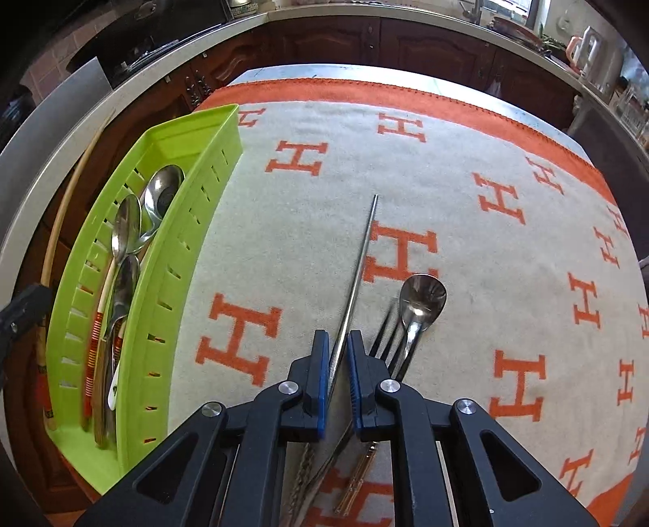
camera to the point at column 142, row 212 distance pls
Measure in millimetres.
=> 157 millimetres
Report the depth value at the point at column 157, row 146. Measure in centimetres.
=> 18.7 centimetres
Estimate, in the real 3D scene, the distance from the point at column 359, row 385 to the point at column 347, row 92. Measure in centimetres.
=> 31.1 centimetres
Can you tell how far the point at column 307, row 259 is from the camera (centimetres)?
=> 15.1 centimetres
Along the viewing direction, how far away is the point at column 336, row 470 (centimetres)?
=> 10.2 centimetres
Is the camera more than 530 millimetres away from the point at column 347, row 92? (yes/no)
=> no
